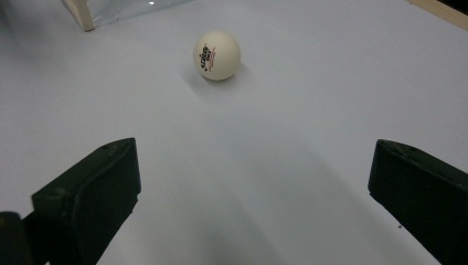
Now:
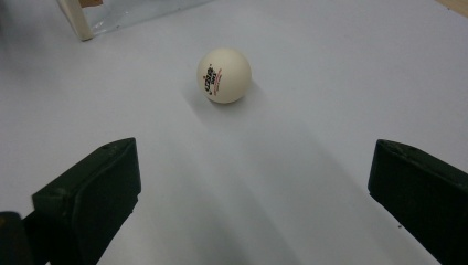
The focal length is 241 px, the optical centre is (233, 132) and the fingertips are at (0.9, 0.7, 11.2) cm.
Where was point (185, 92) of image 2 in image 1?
[182, 72]
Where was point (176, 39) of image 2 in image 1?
[171, 28]
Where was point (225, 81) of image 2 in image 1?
[218, 59]
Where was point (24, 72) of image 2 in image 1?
[31, 58]
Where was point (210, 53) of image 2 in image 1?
[204, 35]
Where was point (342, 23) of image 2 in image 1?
[321, 17]
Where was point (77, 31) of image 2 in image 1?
[81, 21]
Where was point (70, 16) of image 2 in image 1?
[73, 7]
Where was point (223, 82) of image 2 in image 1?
[217, 59]
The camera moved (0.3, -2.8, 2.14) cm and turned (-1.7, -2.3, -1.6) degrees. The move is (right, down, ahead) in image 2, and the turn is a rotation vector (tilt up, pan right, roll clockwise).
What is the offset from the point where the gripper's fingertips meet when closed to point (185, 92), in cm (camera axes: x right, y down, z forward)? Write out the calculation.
Match in image 1: (182, 72)
Lens distortion: small
Without the rotation = (182, 72) rotated by (1.7, 2.3, 1.6) degrees = (193, 64)
Parallax in y = 64 - 92 = -28 px
Pixels from centre = 64 - 132 = -68 px
Depth = (focal length × move down - pixels from centre × move ahead) / parallax = (241 × (-2.8) - (-68) × 2.14) / (-28) = (-674.8 - (-145.52)) / (-28) = -529.28 / (-28) = 18.9 cm
Right of the camera = (x - centre x) × depth / focal length = (185 - 233) × 18.9 / 241 = -3.8 cm
Down from the camera = (y - centre y) × depth / focal length = (92 - 132) × 18.9 / 241 = -3.1 cm
From the fingertips = (right, down, depth) - fingertips = (-3.8, -3.1, 18.9) - (0.9, 0.7, 11.2) = (-4.7, -3.8, 7.7) cm
Between the fingers? no
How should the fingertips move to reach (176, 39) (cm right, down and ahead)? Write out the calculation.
Match in image 1: (171, 28)
Lens distortion: small
Without the rotation = (171, 28) rotated by (1.7, 2.3, 1.6) degrees = (183, 19)
Parallax in y = 19 - 39 = -20 px
Pixels from centre = 19 - 132 = -113 px
Depth = (focal length × move down - pixels from centre × move ahead) / parallax = (241 × (-2.8) - (-113) × 2.14) / (-20) = (-674.8 - (-241.82)) / (-20) = -432.98 / (-20) = 21.6 cm
Right of the camera = (x - centre x) × depth / focal length = (176 - 233) × 21.6 / 241 = -5.1 cm
Down from the camera = (y - centre y) × depth / focal length = (39 - 132) × 21.6 / 241 = -8.3 cm
From the fingertips = (right, down, depth) - fingertips = (-5.1, -8.3, 21.6) - (0.9, 0.7, 11.2) = (-6.0, -9.0, 10.4) cm
Between the fingers? no
